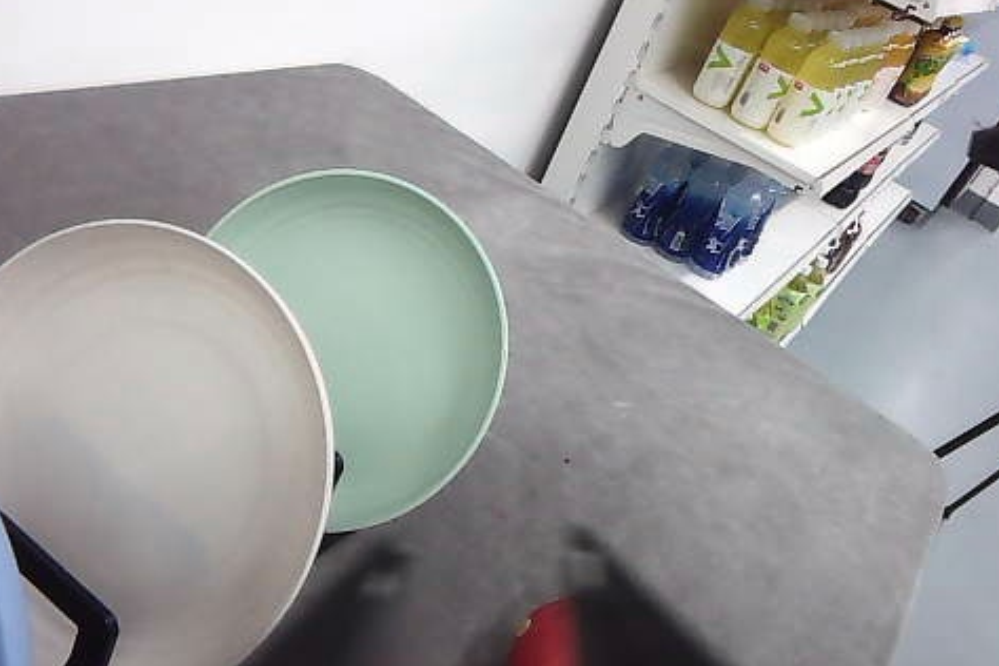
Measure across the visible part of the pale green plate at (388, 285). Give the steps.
Real span ≈ 19.2 cm
Opposite edges: (320, 173), (444, 483)
Apparent span = √((444 − 320)² + (483 − 173)²) = 334 px
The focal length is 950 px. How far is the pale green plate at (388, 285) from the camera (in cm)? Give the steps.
Distance from the camera = focal length × real span / apparent span = 950 × 19.2 / 334 = 54.6 cm
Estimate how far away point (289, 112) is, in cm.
99.8
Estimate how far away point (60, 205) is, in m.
0.710
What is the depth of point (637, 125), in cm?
175.9
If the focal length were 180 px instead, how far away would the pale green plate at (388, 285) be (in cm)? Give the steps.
Distance from the camera = focal length × real span / apparent span = 180 × 19.2 / 334 = 10.3 cm
